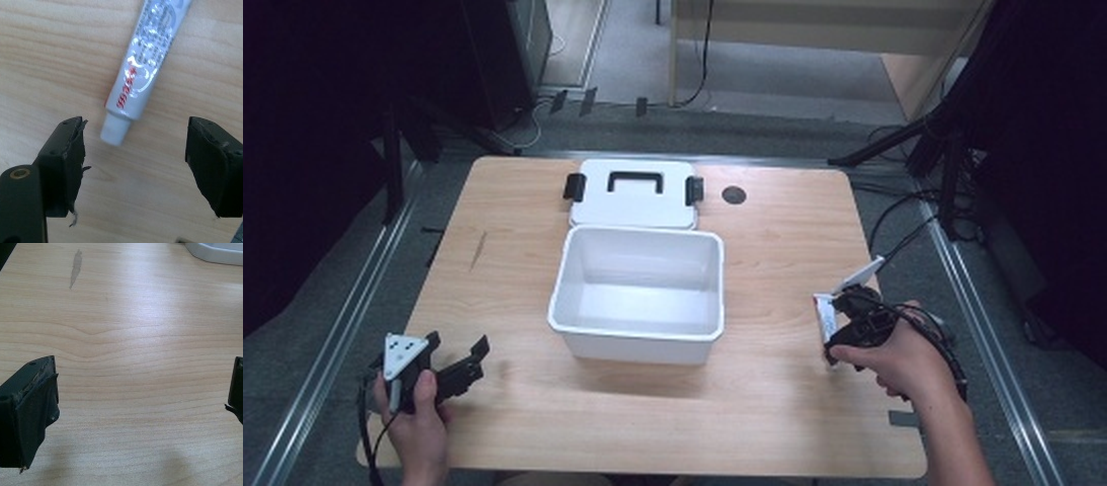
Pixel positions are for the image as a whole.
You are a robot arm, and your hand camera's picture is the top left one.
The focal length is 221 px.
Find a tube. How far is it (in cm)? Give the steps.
Position in the image: (142, 71)
Edges: (124, 60), (156, 74)
Size in pixels = √((156 - 124)² + (74 - 60)²) = 35 px
Actual size ≈ 1.8 cm
Depth = focal length · actual size / size in pixels = 221 · 1.8 / 35 = 11.4 cm
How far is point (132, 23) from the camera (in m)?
0.124
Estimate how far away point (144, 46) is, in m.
0.111
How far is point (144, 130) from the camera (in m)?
0.140
